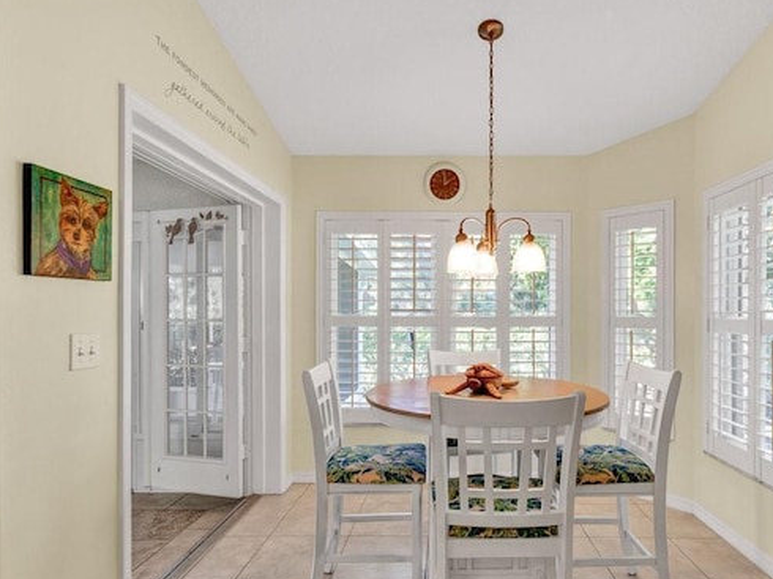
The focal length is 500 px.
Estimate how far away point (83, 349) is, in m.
1.62
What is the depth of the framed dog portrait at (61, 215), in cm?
151.6
